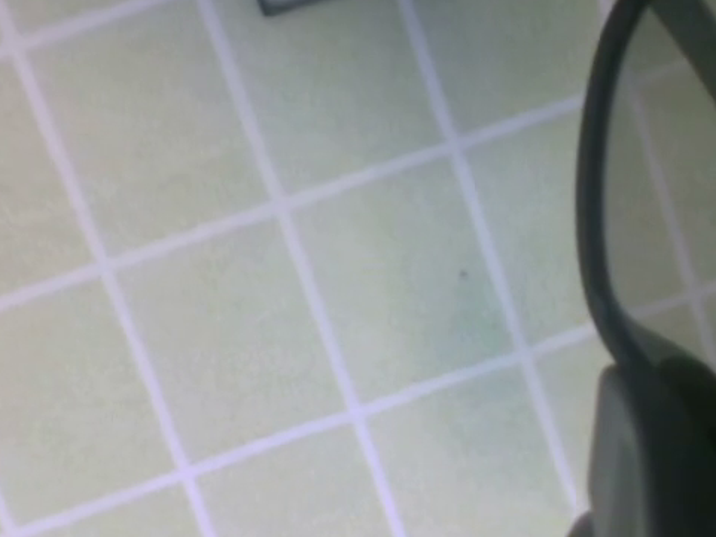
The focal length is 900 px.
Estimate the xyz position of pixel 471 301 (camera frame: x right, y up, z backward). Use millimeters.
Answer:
(24, -7, -194)

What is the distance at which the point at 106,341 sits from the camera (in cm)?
18.9

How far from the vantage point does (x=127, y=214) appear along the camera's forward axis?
7.32 inches

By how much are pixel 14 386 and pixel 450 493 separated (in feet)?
0.314

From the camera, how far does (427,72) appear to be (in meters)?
0.188

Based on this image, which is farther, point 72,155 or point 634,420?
point 72,155

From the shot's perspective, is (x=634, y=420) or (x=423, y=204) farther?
(x=423, y=204)

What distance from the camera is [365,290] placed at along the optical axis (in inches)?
7.56

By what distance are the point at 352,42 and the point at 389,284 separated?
0.051 m

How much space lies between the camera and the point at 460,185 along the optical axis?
0.191 metres

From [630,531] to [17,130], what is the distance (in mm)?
150

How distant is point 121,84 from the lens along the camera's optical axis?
0.183m

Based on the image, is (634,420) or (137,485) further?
(137,485)

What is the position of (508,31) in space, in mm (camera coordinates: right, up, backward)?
(31, 49, -188)

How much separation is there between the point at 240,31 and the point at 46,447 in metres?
0.095

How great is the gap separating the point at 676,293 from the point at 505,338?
38 millimetres

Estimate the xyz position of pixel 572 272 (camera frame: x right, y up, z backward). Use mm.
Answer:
(46, -1, -196)

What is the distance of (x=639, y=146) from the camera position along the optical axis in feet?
0.615

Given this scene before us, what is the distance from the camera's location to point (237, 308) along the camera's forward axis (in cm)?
19.0

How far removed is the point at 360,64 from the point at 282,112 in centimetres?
1.9

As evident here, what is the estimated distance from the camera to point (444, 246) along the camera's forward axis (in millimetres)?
192
